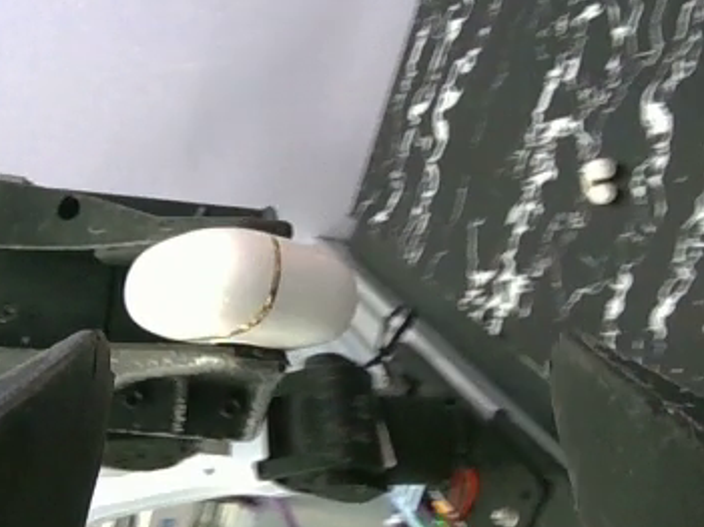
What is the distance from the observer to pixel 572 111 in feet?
1.73

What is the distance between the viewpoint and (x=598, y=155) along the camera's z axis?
0.50 m

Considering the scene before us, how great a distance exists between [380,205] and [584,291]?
0.27m

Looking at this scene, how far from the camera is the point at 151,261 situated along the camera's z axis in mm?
176

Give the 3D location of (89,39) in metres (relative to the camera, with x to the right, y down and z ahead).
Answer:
(-0.226, -0.193, 0.663)

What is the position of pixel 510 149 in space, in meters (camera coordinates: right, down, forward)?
(0.116, -0.084, 0.577)

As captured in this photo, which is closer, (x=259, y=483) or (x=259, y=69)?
(x=259, y=483)

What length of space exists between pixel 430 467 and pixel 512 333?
10.8 centimetres

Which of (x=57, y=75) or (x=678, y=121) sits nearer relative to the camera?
(x=678, y=121)

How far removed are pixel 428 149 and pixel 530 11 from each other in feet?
0.48

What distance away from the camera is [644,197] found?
464 mm

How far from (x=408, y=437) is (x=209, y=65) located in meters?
0.39

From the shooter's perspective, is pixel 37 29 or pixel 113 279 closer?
pixel 113 279

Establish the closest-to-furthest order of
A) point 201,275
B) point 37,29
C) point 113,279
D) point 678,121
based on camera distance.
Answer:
point 201,275 < point 113,279 < point 678,121 < point 37,29

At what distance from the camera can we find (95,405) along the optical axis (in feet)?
0.45

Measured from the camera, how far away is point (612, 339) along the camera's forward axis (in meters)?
0.47

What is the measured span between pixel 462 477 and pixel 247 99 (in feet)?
1.30

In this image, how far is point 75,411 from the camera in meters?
0.13

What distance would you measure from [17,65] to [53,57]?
30 millimetres

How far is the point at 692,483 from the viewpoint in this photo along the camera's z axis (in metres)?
0.09

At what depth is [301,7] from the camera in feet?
2.37

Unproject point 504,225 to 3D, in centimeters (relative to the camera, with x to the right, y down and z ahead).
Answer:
(11.0, -2.8, 57.0)

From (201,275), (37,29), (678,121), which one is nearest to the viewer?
(201,275)
